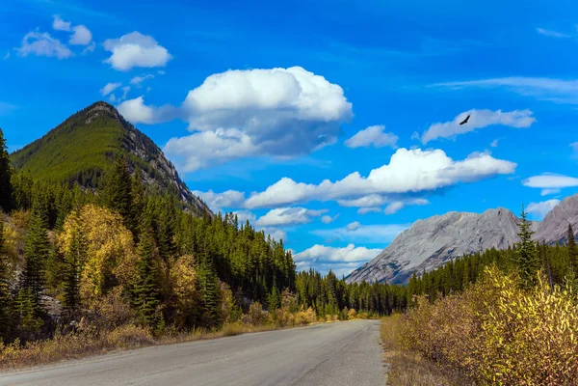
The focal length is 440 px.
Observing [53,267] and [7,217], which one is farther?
[7,217]

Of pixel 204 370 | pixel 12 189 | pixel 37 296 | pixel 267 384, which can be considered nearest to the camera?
pixel 267 384

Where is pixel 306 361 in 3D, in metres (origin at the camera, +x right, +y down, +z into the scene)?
(0.81, 7.66, 19.91)

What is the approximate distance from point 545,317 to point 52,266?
45.8m

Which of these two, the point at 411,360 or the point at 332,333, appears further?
the point at 332,333

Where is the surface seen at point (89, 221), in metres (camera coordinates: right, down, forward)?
(-20.37, 2.90, 44.50)

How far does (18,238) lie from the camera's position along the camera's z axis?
49.8 m

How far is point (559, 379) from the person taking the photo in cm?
697

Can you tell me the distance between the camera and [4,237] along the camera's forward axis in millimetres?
34219

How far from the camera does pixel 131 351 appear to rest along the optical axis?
2319 cm

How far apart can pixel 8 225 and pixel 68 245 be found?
1954cm

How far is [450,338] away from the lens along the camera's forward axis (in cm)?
1498

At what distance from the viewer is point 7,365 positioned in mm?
17172

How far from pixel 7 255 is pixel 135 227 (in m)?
23.6

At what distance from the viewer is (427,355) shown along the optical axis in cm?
1984

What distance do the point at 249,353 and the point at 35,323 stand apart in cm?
1798

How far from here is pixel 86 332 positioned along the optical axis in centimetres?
2745

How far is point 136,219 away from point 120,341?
3891cm

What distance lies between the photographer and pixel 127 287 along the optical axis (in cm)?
3934

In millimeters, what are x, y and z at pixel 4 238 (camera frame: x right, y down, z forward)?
(-20774, 3339, 31875)

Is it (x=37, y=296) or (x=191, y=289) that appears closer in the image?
(x=37, y=296)

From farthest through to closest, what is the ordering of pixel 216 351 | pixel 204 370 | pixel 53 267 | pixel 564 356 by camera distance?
pixel 53 267 > pixel 216 351 > pixel 204 370 > pixel 564 356

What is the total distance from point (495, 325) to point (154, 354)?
17.1 meters
